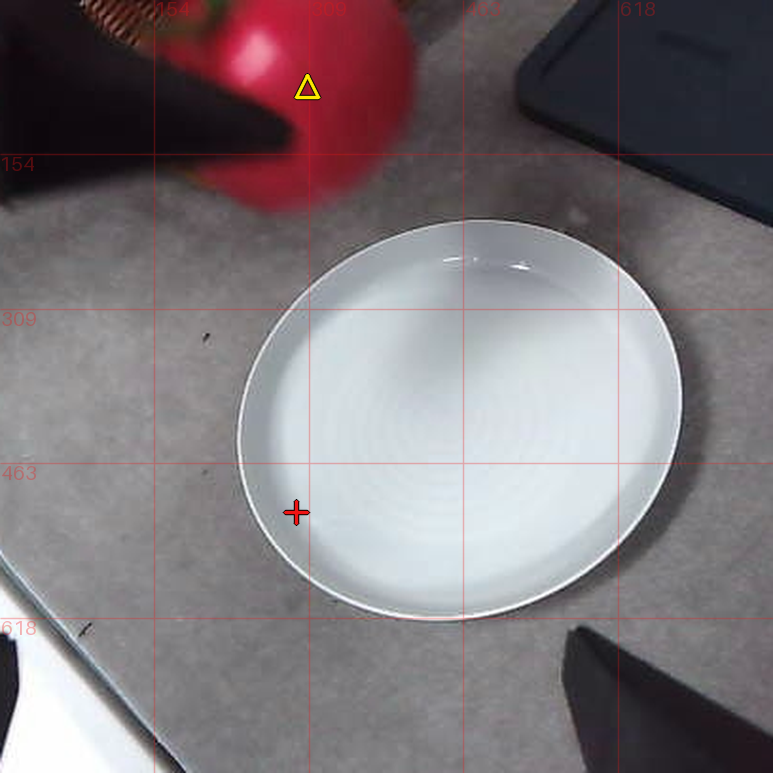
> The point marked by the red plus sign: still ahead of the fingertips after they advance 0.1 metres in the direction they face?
yes
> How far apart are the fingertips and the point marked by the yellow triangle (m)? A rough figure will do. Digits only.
0.17
